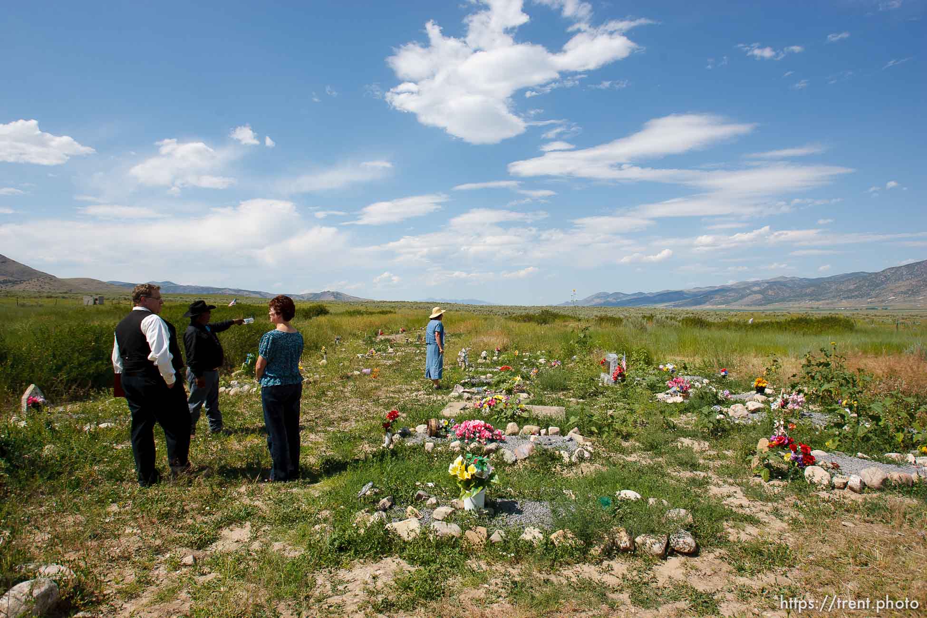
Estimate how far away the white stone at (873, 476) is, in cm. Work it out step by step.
Endpoints: (859, 474), (887, 474)
Real size ≈ 28.6 cm
Size in the image = 887 - 859 = 28 px
Focal length ≈ 470 px
Depth = focal length · real size / size in the image = 470 · 28.6 / 28 = 480.1 cm
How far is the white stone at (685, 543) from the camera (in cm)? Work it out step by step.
Endpoints: (669, 542), (696, 542)
Real size ≈ 21.6 cm
Size in the image = 696 - 669 = 27 px
Depth = focal length · real size / size in the image = 470 · 21.6 / 27 = 376.0 cm
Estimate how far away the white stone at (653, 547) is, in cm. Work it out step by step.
Endpoints: (634, 543), (668, 543)
Real size ≈ 26.5 cm
Size in the image = 668 - 634 = 34 px
Depth = focal length · real size / size in the image = 470 · 26.5 / 34 = 366.3 cm
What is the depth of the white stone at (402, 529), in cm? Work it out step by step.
Endpoints: (388, 528), (419, 520)
Real size ≈ 26.9 cm
Size in the image = √((419 - 388)² + (528 - 520)²) = 32 px
Depth = focal length · real size / size in the image = 470 · 26.9 / 32 = 395.1 cm
